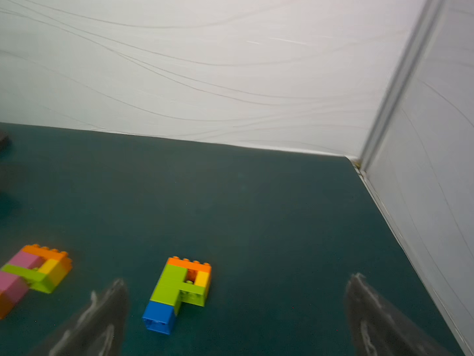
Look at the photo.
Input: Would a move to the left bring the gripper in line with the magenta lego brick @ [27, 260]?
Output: yes
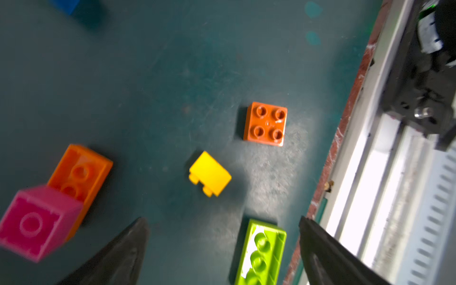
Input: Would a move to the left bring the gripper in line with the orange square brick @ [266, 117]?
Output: no
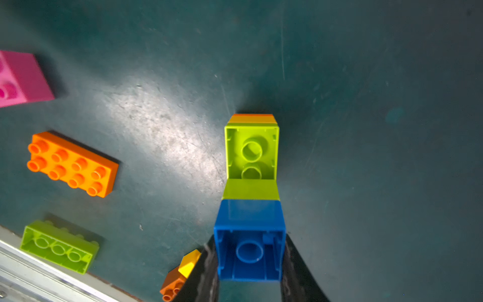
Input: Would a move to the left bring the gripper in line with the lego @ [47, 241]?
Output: yes
